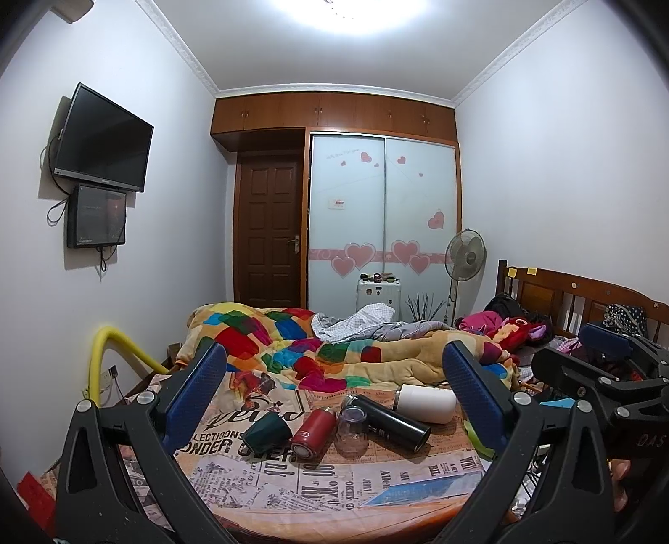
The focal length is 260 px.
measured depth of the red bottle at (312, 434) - 0.42 m.
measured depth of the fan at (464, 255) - 1.90 m.
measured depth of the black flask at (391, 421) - 0.45 m.
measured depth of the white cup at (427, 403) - 0.49 m.
